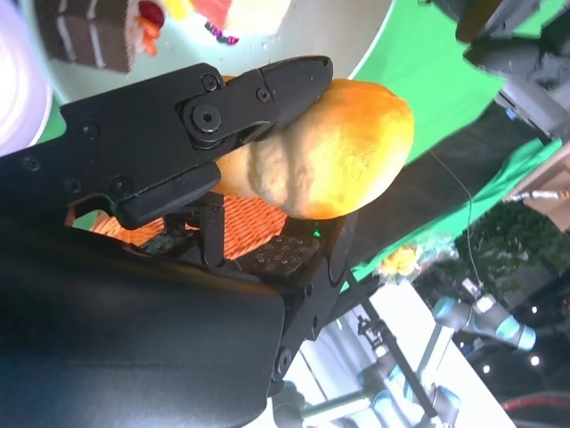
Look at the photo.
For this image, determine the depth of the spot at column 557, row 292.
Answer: 459.4 centimetres
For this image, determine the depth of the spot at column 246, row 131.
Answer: 8.9 centimetres
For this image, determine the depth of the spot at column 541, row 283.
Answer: 463.9 centimetres
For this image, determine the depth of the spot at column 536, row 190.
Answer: 188.7 centimetres
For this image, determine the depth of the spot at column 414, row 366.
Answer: 167.2 centimetres
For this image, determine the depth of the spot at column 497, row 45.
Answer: 21.3 centimetres
